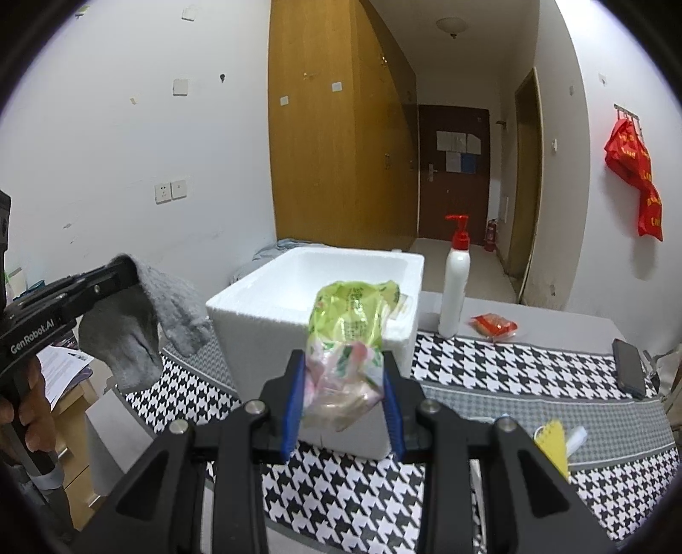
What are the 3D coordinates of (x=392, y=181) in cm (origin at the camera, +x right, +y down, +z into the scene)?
(44.5, -95.0, 212.6)

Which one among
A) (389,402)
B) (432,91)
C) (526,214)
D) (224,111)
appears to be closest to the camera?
(389,402)

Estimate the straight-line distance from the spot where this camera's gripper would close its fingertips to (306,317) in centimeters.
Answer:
6.0

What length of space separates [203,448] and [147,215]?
1.177 metres

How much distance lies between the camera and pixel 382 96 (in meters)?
1.573

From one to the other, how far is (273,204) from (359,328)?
1.708m

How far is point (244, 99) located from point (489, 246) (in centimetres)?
339.1

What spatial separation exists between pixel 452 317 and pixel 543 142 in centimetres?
194.4

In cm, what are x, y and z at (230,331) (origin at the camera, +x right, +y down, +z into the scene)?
(-9.4, 3.5, 20.6)

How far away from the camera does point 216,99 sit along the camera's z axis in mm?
989

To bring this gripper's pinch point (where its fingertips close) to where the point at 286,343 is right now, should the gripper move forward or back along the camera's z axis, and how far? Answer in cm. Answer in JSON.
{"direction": "forward", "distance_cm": 5.8}

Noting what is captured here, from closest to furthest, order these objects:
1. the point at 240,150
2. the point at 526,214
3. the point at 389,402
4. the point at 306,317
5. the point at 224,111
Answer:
1. the point at 389,402
2. the point at 306,317
3. the point at 224,111
4. the point at 240,150
5. the point at 526,214

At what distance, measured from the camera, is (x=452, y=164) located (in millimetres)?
3179

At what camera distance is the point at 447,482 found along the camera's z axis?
0.047 m

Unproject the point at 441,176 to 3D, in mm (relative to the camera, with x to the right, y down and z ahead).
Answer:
(1442, -1632, 3317)

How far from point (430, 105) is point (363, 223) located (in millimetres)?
2827

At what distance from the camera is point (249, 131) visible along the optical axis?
1278 millimetres

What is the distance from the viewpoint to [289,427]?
0.243 feet

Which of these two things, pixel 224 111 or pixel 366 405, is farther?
pixel 224 111

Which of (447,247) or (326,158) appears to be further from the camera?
(447,247)

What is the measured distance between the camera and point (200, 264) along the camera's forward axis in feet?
3.910

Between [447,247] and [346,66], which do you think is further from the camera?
[447,247]

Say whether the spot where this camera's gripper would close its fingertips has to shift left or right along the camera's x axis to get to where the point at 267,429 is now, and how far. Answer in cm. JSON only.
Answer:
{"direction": "left", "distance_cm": 2.4}

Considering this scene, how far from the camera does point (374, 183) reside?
1.679 metres

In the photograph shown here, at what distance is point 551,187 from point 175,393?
6.902ft

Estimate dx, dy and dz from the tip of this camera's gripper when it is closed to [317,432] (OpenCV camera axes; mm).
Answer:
(-25, 104, 101)

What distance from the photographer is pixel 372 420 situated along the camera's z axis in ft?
0.640
